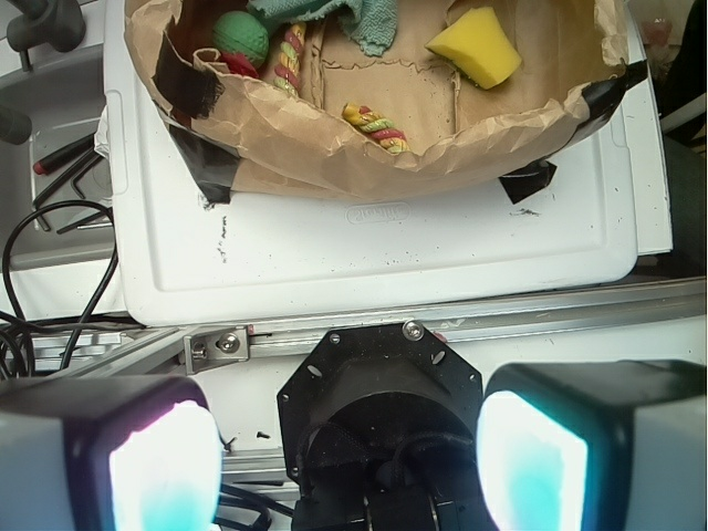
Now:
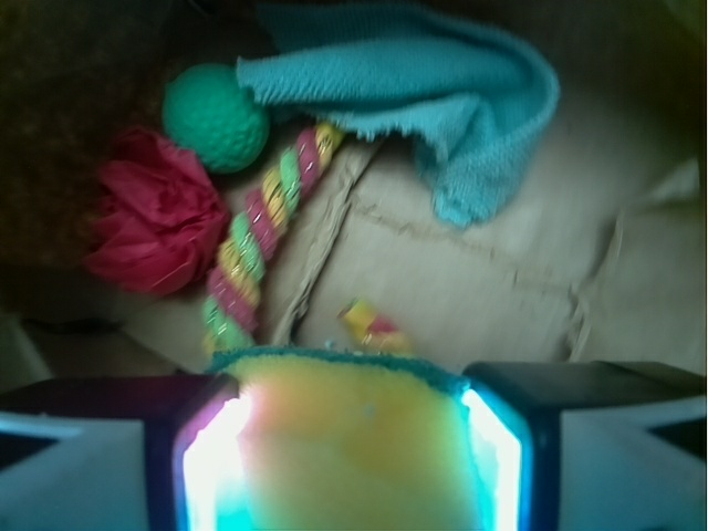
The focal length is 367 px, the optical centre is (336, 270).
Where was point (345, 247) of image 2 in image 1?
[328, 87]
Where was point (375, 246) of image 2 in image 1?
[343, 81]
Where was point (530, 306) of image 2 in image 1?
[429, 78]
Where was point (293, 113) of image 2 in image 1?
[278, 25]
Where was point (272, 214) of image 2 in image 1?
[292, 70]
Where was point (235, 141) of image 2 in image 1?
[259, 42]
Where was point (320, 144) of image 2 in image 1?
[297, 35]
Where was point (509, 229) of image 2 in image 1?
[403, 47]
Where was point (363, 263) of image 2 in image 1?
[341, 91]
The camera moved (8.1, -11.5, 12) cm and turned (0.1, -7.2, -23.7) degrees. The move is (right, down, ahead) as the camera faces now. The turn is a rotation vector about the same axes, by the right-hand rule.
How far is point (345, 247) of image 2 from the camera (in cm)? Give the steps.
Match in image 1: (328, 87)
Lens distortion: small
Corrected for the turn = (328, 87) rotated by (-0.1, 7.2, 23.7) degrees = (449, 106)
Shift in y = 106 - 247 = -141 px
Pixels from centre = 106 - 270 = -164 px
Depth = (focal length * move down - pixels from centre * move ahead) / shift = (367 * (-11.5) - (-164) * 12) / (-141) = (-4220.5 - (-1968)) / (-141) = -2252.5 / (-141) = 16.0 cm
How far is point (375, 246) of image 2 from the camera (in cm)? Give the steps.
Match in image 1: (343, 81)
Lens distortion: small
Corrected for the turn = (343, 81) rotated by (-0.1, 7.2, 23.7) degrees = (466, 106)
Shift in y = 106 - 246 = -140 px
Pixels from centre = 106 - 270 = -164 px
Depth = (focal length * move down - pixels from centre * move ahead) / shift = (367 * (-11.5) - (-164) * 12) / (-140) = (-4220.5 - (-1968)) / (-140) = -2252.5 / (-140) = 16.1 cm
